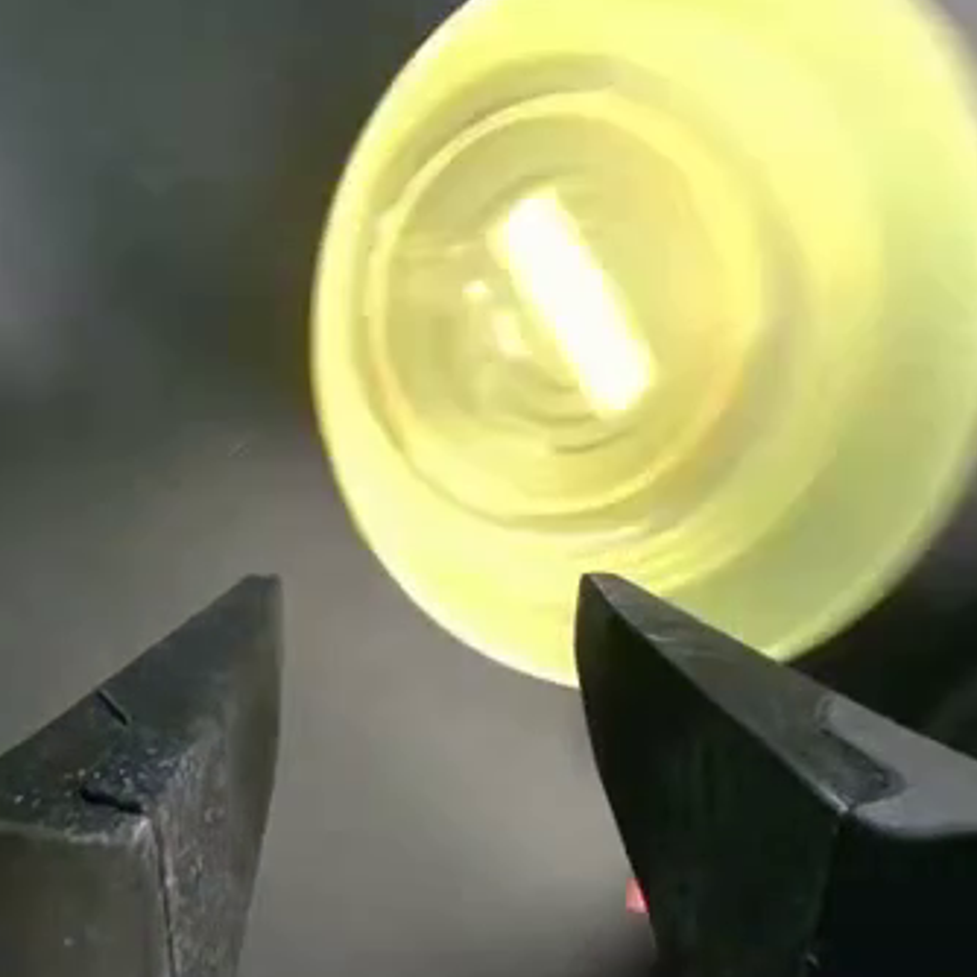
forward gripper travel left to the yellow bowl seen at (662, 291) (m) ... 0.094
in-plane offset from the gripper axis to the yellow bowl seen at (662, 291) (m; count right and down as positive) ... (+0.048, -0.023)
